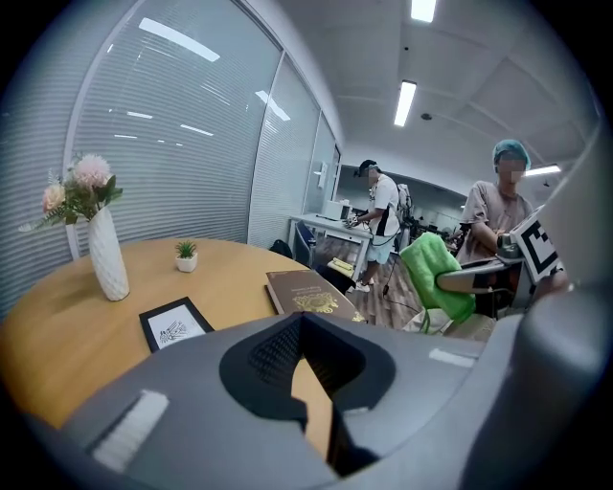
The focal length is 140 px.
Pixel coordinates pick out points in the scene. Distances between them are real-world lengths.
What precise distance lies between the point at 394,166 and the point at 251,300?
4257mm

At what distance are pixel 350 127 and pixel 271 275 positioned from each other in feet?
14.637

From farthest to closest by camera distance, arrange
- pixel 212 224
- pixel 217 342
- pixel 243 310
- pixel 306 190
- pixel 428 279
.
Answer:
pixel 306 190 > pixel 212 224 > pixel 243 310 > pixel 428 279 > pixel 217 342

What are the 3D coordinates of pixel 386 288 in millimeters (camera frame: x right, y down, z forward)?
(1132, 617, 1793)

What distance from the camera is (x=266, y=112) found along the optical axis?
89.3 centimetres

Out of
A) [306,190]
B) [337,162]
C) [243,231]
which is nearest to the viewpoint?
[243,231]

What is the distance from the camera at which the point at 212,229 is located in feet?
2.758

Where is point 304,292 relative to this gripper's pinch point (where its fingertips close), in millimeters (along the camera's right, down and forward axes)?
(-8, 56, 207)

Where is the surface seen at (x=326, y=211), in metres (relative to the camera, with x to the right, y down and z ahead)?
(0.334, -0.491, 2.169)

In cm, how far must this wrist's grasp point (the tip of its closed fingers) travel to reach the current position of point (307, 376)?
16.3

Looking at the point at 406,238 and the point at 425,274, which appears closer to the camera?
the point at 425,274

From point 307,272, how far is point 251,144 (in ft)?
3.387

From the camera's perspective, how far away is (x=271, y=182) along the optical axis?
1274mm

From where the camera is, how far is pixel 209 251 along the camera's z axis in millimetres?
515

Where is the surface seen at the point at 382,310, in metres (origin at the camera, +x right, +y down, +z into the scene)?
(0.902, 0.770, 1.463)

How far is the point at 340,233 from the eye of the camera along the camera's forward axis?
1.633 metres

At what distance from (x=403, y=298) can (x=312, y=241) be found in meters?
1.646

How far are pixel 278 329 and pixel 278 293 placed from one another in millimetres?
228

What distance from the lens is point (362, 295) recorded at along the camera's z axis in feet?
5.657

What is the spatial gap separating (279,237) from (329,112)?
2353mm

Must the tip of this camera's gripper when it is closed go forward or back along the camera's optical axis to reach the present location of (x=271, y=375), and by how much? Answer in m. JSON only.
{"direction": "back", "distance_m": 0.045}

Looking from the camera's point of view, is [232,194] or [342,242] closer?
[232,194]

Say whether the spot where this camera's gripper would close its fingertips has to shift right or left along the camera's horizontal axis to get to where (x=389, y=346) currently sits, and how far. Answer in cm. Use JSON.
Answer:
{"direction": "right", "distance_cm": 3.4}

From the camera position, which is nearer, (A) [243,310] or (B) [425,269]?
(B) [425,269]

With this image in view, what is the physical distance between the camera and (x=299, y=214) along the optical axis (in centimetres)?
206.8

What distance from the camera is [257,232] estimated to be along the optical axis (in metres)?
1.297

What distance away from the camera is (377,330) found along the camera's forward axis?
0.074 m
